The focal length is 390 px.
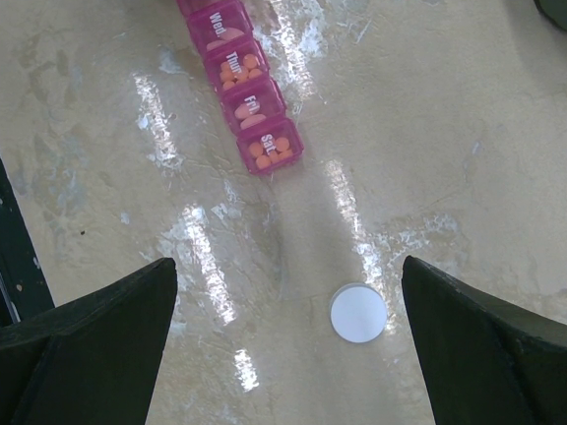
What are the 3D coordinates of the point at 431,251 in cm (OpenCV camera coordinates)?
(10.5, 2.7, 27.0)

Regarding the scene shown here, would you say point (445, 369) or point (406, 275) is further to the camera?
point (406, 275)

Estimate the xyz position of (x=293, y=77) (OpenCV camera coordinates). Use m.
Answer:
(0.007, -0.096, 0.275)

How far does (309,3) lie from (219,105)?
97 millimetres

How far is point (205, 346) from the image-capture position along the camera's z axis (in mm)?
276

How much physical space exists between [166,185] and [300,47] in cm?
13.7

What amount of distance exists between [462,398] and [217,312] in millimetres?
206

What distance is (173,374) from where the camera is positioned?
10.91 inches

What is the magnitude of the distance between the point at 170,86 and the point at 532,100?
25.6cm

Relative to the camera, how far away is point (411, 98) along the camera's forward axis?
0.891 ft

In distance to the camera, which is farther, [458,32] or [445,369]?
[458,32]

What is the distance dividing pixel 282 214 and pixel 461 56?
0.17 meters

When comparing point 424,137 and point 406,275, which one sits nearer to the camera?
point 406,275

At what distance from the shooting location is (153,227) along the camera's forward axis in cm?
27.9

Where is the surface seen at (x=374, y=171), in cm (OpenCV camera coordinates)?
(6.4, -2.9, 27.2)

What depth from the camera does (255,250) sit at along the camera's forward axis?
27.5 centimetres

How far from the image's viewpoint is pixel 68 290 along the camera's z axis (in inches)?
11.06

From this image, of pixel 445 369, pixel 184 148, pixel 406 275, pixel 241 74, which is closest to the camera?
pixel 445 369

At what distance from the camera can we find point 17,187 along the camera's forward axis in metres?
0.28

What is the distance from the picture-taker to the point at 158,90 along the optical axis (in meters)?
0.28

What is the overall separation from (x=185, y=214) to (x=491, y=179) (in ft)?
0.72

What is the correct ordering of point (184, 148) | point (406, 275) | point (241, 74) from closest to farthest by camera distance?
point (406, 275) → point (241, 74) → point (184, 148)

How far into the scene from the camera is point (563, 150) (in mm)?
266
